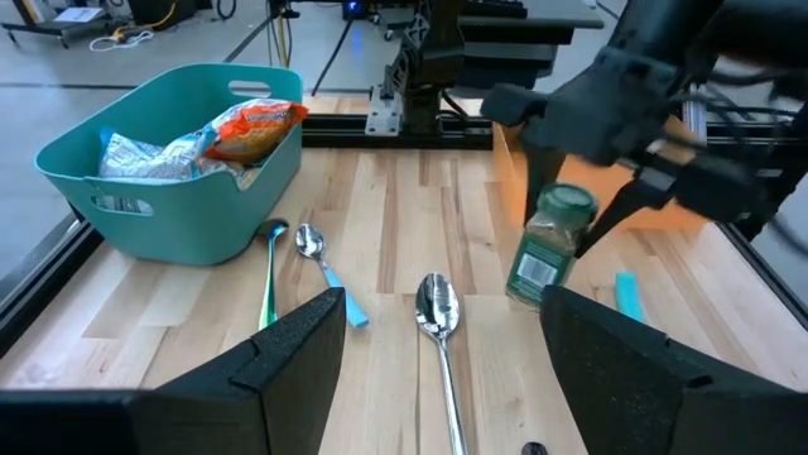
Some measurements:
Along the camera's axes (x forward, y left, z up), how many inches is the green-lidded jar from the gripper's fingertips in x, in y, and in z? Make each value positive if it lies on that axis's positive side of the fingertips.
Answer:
8.3, -4.4, 1.1
